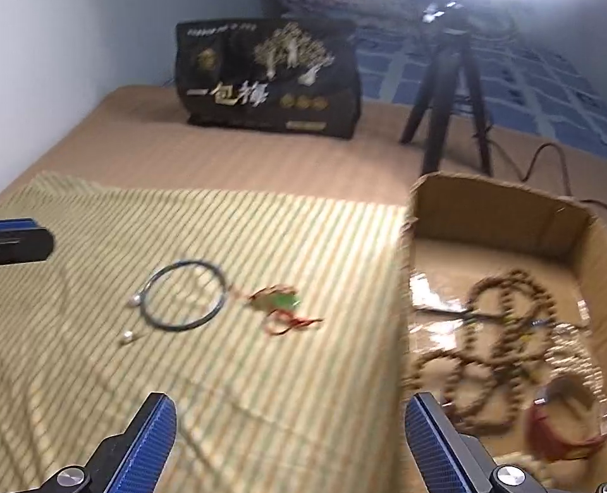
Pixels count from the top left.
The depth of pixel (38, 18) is 41.1 cm.
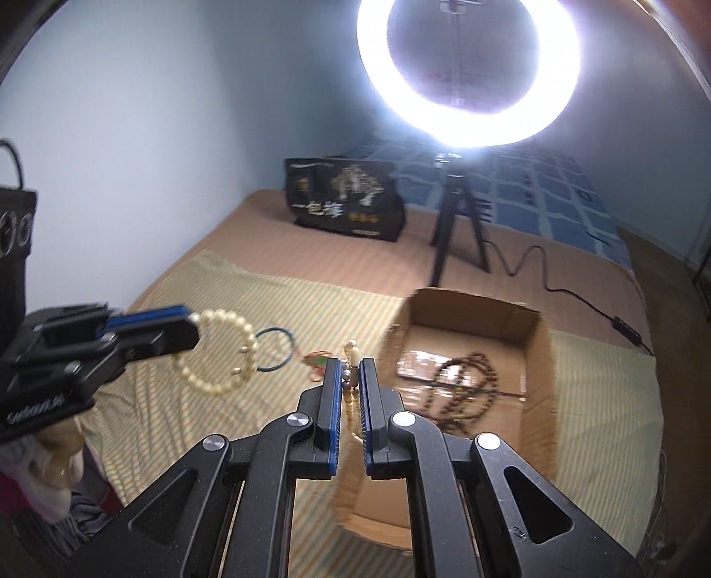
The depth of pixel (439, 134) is 27.6 cm.
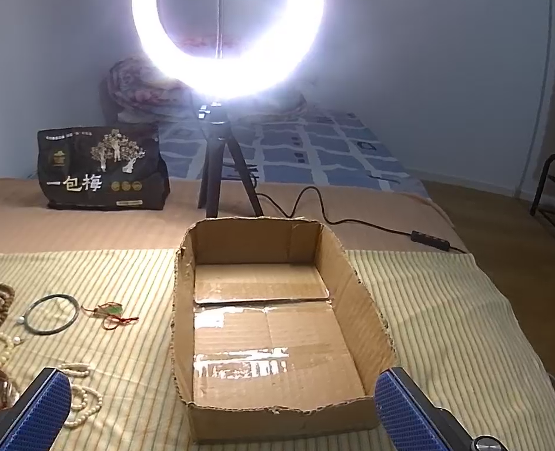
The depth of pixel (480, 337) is 37.0 cm.
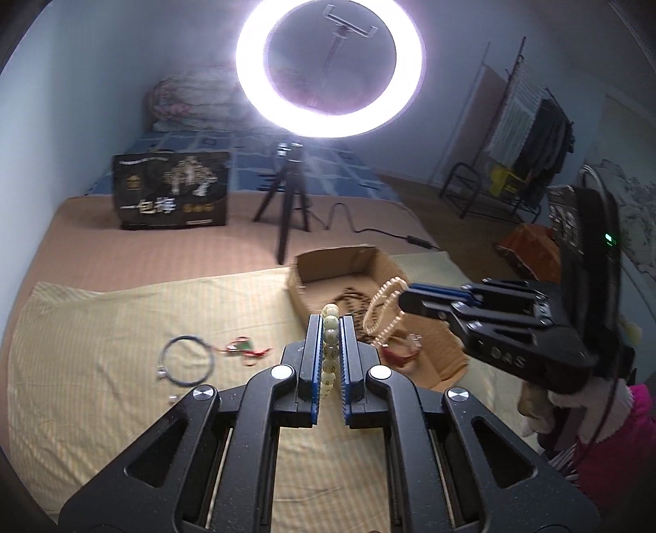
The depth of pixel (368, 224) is 61.2 cm.
